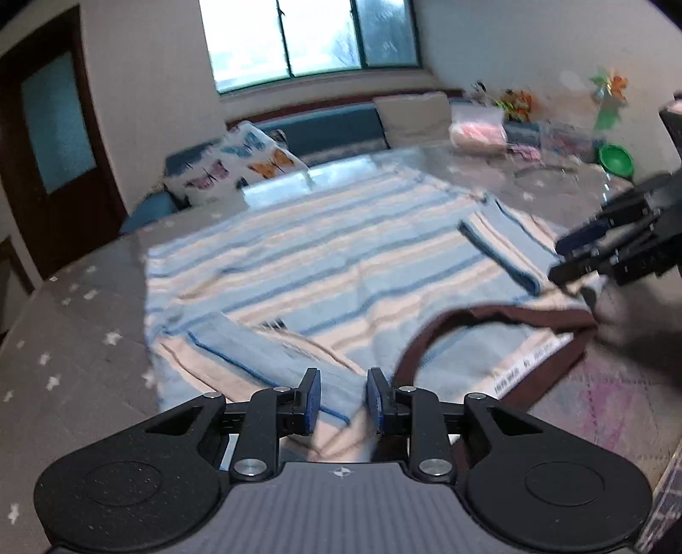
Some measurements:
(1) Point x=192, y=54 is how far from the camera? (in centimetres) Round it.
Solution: roughly 132 cm
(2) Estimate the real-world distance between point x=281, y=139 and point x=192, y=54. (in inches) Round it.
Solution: roughly 33 in
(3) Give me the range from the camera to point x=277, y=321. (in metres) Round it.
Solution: roughly 0.23 m
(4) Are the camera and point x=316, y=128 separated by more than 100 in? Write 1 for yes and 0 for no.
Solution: 0
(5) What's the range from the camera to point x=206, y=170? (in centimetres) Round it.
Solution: roughly 138 cm
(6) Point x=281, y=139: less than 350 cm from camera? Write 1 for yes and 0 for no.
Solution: 1
